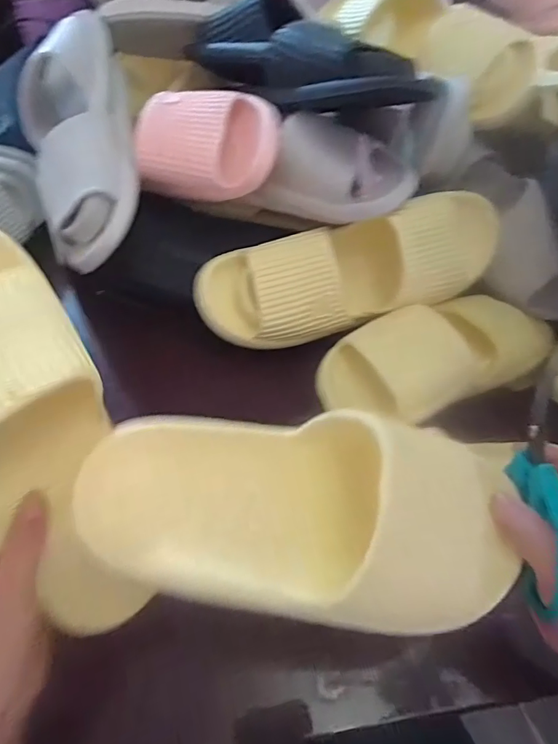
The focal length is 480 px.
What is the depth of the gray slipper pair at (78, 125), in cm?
48.6
